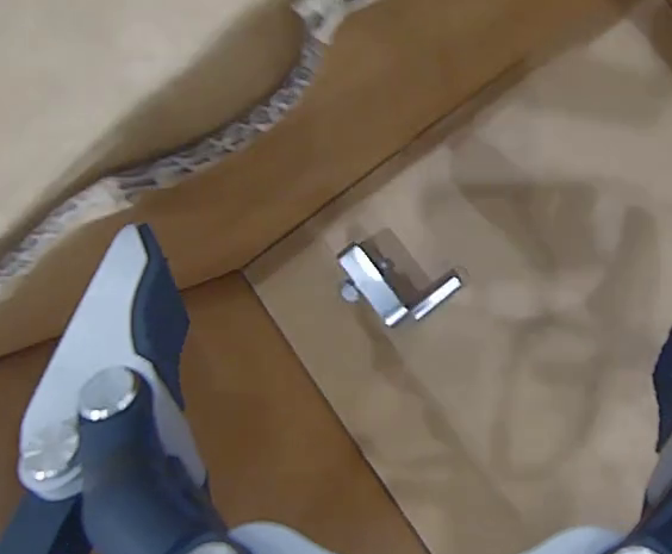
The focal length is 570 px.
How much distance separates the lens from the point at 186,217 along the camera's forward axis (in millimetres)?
155

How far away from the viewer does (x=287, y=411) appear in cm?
25.5

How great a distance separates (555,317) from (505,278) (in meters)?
0.03

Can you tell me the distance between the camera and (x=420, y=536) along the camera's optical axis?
275mm

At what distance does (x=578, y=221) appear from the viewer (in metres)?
0.21

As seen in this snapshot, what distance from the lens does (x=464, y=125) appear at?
225 millimetres

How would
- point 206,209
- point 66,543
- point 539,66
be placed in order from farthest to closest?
1. point 539,66
2. point 206,209
3. point 66,543

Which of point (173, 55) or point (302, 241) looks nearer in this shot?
point (173, 55)

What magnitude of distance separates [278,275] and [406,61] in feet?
0.51

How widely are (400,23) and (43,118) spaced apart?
0.07 m

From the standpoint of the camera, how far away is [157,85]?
0.10 metres

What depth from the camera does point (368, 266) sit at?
23.0cm

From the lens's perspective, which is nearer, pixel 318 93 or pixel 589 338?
pixel 318 93

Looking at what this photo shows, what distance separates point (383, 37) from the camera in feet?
0.36

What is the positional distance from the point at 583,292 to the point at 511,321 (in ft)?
0.11

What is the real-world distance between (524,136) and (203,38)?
156mm

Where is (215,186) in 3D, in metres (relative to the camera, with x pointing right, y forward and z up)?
(-0.030, 0.144, 0.022)

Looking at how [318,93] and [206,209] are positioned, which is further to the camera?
[206,209]

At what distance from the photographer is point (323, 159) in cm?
17.9

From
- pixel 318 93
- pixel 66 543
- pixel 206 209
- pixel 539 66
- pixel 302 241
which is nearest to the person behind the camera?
pixel 66 543

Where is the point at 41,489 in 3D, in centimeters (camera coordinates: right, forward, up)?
(-4.0, 8.8, -2.8)

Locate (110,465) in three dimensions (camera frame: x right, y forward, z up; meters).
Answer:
(-0.027, 0.078, -0.023)

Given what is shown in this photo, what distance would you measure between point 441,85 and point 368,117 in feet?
0.10
